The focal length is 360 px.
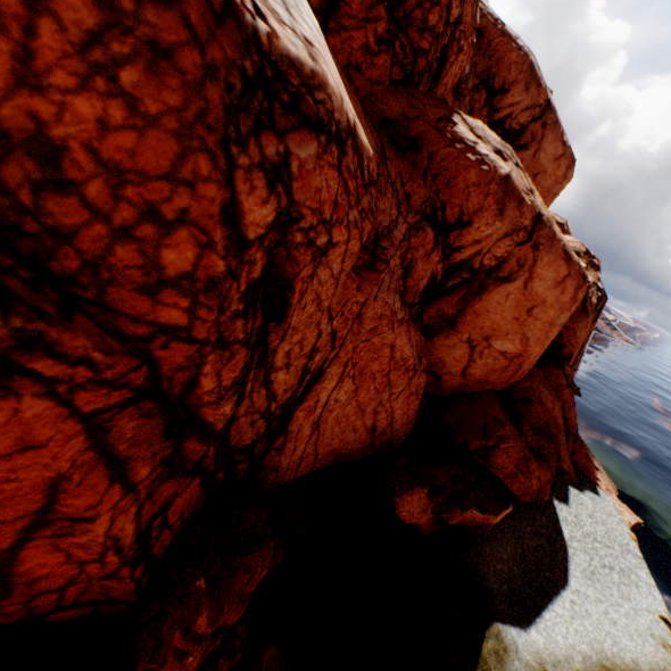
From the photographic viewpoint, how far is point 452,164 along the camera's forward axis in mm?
14521

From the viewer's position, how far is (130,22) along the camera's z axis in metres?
4.31

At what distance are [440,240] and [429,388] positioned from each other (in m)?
9.19

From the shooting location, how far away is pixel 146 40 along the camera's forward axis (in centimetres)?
441

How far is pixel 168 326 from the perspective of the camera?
5.49 metres

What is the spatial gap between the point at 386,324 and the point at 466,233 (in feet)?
19.8

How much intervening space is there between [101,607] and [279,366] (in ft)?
21.0

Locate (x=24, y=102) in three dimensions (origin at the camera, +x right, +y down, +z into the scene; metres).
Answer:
(-3.51, -2.63, 4.24)

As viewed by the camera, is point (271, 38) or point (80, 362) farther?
point (271, 38)

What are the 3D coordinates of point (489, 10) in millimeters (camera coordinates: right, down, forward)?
(10124, -21208, 24142)

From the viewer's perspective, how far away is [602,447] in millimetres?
35638

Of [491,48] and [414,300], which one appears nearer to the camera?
[414,300]

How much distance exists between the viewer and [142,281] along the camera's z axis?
17.1 feet

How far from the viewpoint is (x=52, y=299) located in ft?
15.9

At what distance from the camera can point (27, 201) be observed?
15.3ft

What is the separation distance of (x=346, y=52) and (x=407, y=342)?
35.2 feet

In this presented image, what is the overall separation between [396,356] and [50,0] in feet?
39.1

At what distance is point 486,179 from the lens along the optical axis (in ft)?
48.1

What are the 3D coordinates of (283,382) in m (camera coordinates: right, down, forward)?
(-1.35, 1.26, 9.58)

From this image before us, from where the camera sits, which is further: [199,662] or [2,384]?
[199,662]

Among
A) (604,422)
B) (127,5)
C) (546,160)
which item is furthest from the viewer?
(604,422)

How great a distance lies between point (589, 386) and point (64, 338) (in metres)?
66.7

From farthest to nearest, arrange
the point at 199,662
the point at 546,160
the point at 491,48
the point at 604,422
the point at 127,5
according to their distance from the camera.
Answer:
1. the point at 604,422
2. the point at 546,160
3. the point at 491,48
4. the point at 199,662
5. the point at 127,5
